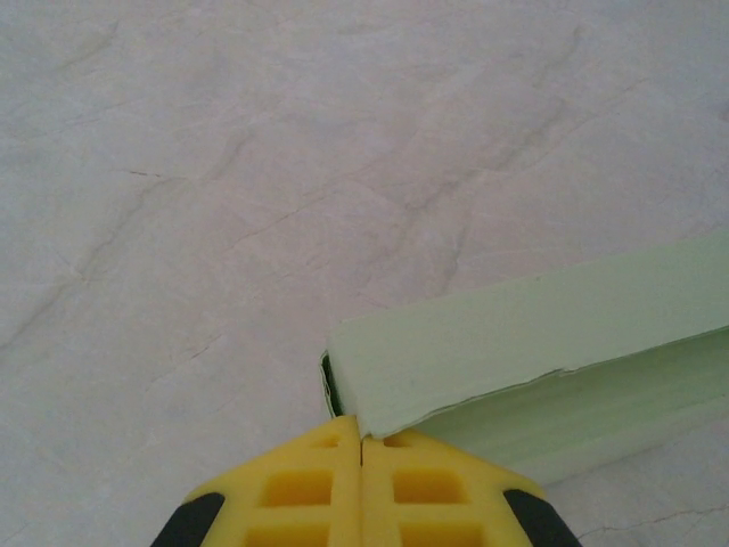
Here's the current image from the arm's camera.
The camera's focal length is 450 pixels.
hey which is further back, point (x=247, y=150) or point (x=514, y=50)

point (x=514, y=50)

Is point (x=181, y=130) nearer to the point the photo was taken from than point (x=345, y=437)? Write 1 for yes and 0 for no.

0

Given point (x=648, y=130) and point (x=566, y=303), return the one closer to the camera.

point (x=566, y=303)

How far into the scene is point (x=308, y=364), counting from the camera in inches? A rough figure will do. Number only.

8

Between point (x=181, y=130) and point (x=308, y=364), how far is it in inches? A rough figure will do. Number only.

6

